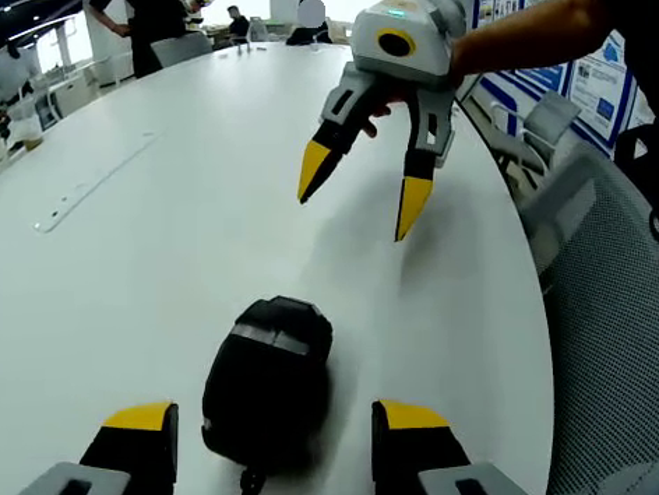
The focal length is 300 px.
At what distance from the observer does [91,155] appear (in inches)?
15.75

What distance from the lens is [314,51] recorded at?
125.4cm

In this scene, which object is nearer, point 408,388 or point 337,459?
point 337,459

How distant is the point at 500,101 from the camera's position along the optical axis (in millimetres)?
2894

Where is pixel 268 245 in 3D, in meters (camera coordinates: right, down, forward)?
(-0.056, -0.002, 0.268)

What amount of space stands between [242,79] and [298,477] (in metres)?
0.918

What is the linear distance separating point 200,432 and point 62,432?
118mm

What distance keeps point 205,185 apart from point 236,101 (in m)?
0.356

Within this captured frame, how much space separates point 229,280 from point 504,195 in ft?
1.313

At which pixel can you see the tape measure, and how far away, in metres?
(265,375), 0.104 metres

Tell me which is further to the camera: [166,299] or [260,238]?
[260,238]

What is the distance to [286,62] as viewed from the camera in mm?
965

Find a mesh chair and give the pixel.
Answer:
(626,291)

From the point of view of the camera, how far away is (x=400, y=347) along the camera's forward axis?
8.26 inches

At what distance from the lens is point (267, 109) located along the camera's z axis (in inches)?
21.07

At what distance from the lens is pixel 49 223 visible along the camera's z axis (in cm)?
26.7

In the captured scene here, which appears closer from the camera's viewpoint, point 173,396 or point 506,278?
point 173,396

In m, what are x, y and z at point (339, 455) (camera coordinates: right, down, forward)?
(0.011, 0.128, 0.151)

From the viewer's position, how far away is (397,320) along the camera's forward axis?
22.6 cm
